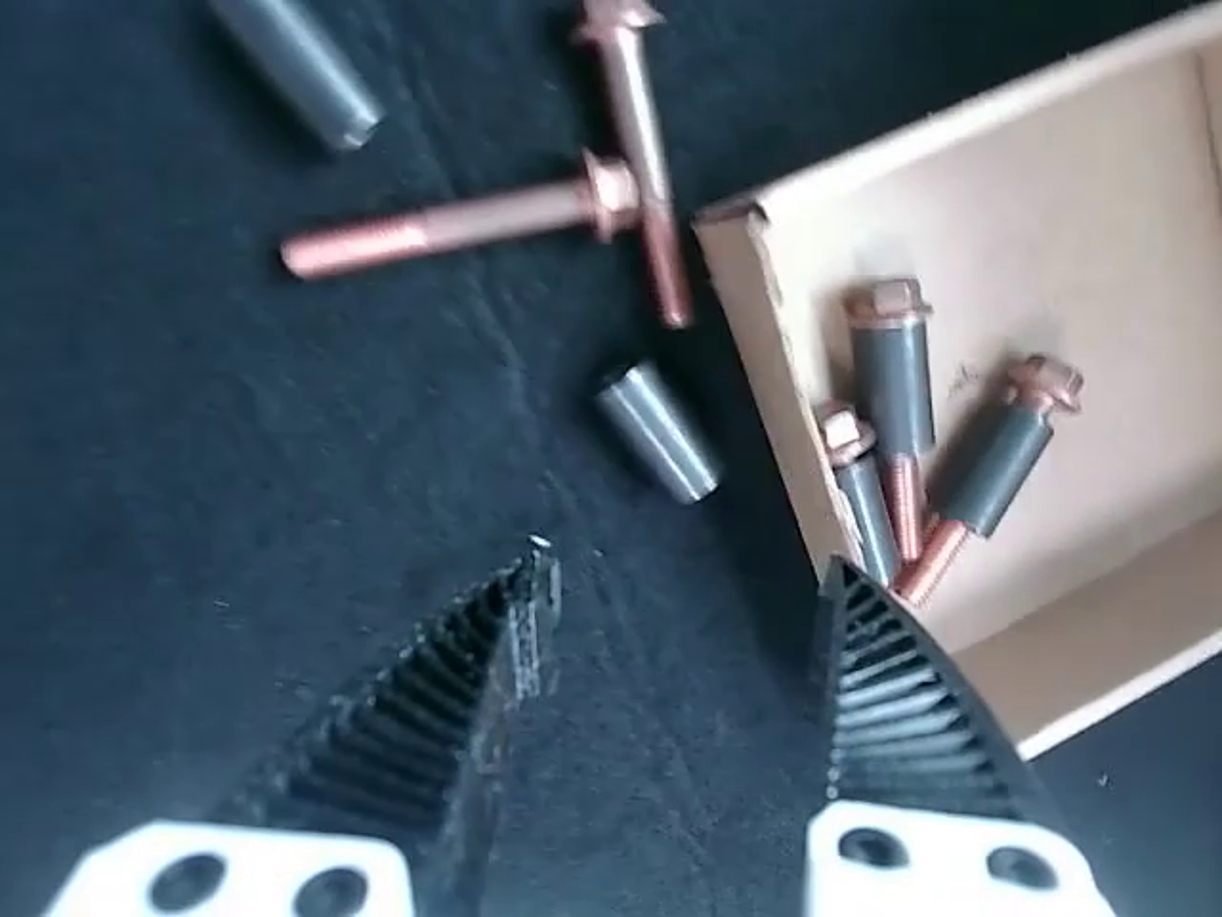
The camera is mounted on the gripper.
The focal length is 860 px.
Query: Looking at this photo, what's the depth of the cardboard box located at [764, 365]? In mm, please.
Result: 206 mm
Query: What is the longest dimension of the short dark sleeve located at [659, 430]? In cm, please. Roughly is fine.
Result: 4 cm
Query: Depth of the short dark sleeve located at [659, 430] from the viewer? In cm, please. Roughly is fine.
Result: 20 cm
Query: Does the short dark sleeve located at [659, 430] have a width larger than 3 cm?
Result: no
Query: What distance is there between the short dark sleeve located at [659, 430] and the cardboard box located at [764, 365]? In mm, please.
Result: 30 mm
